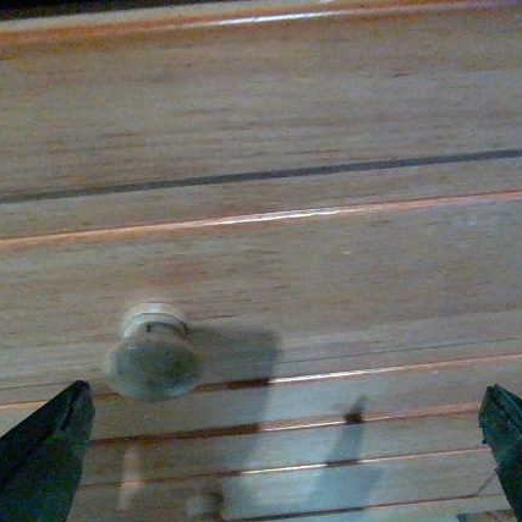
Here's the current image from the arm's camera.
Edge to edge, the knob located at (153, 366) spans 0.8 in.
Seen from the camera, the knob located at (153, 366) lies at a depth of 4.5 in.
